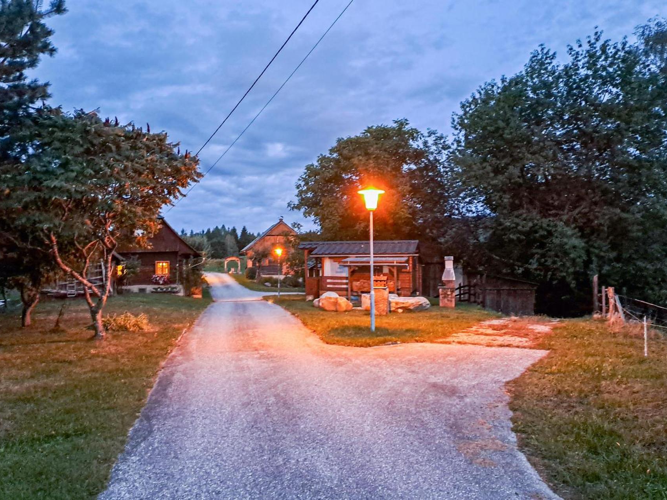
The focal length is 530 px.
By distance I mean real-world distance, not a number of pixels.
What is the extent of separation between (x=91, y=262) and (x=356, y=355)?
10304 millimetres

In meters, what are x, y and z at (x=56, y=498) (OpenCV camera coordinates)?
(-2.13, 1.92, 4.06)

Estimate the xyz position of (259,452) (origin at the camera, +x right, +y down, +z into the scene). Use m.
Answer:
(-0.72, 1.96, 5.09)

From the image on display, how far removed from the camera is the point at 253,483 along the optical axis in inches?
173

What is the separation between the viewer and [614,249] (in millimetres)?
23103

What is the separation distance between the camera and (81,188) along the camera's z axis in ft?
34.3

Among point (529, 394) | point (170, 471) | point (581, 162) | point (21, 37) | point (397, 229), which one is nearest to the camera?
point (170, 471)

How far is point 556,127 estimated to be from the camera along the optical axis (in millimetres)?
24054

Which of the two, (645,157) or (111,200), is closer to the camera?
(111,200)

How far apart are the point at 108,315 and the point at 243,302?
11.3m

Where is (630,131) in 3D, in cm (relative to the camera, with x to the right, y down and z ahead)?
(1249, -498, 2217)

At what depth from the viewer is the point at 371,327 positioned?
507 inches

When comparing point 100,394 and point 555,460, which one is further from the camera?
point 100,394

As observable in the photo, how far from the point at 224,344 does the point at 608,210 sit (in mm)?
17525

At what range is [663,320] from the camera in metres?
18.4

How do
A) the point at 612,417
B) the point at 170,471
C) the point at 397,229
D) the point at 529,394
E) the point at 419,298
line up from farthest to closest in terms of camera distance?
1. the point at 397,229
2. the point at 419,298
3. the point at 529,394
4. the point at 612,417
5. the point at 170,471

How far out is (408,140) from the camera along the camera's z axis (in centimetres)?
3291

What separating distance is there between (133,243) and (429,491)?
1225 cm

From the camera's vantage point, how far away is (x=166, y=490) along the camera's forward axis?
4280 mm

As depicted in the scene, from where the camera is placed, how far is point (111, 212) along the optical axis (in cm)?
1228

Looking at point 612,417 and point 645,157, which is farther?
point 645,157

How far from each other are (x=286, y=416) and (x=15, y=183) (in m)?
7.21

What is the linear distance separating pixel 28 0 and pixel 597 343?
40.9 ft
